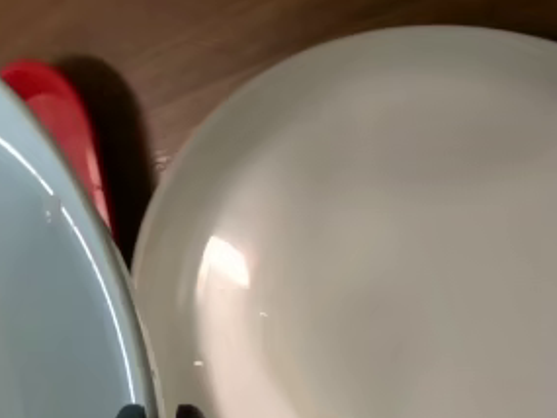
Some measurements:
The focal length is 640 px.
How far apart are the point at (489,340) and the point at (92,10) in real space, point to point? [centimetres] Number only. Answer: 19.8
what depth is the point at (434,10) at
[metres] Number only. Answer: 0.192
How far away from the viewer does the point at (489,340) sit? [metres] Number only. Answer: 0.185
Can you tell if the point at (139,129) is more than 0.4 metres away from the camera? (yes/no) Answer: no
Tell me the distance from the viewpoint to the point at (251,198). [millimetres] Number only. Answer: 211
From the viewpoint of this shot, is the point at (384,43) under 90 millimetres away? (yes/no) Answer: no
